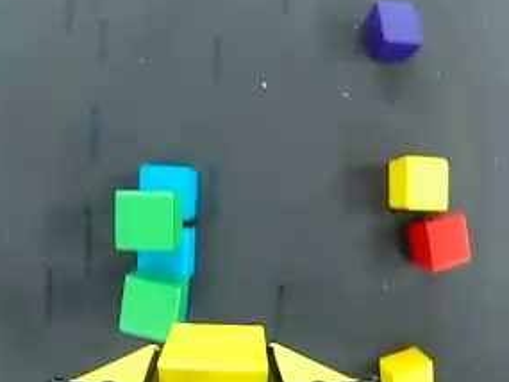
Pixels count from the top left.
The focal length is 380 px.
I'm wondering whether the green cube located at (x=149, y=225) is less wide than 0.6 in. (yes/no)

no

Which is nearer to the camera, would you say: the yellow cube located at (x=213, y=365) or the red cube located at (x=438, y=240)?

yellow cube

